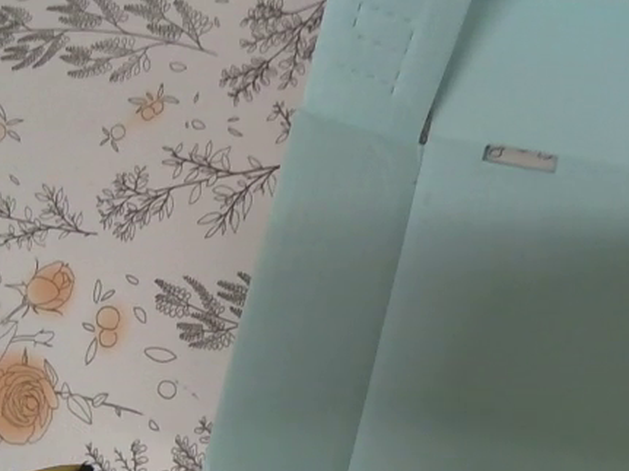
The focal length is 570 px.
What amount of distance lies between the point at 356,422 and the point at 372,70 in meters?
0.104

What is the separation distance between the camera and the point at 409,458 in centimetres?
15.1

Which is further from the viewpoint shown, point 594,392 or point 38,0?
point 38,0

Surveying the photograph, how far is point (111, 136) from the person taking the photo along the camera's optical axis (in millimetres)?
207

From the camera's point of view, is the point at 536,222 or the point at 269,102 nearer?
the point at 536,222

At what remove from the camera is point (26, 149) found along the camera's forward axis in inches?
8.60

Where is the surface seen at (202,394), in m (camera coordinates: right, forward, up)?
(-0.034, 0.176, -0.049)

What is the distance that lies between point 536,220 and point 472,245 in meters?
0.019

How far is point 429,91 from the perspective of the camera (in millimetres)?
172

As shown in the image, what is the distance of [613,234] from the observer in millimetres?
146

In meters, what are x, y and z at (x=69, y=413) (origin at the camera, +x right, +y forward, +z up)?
(-0.079, 0.189, -0.058)

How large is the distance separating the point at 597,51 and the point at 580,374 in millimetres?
92

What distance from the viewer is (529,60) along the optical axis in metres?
0.164

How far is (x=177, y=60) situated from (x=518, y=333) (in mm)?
145

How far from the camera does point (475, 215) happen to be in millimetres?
160

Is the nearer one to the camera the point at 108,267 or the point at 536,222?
the point at 536,222

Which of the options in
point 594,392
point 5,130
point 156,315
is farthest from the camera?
point 5,130

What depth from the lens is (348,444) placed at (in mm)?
157

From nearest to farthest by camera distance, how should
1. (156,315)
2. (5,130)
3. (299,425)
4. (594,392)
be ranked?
(594,392)
(299,425)
(156,315)
(5,130)

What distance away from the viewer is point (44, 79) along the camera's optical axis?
0.222 metres

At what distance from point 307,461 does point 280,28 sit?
13.7 cm

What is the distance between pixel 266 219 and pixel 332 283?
1.19 inches

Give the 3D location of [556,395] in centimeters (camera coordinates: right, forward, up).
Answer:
(6.4, 14.2, -4.2)
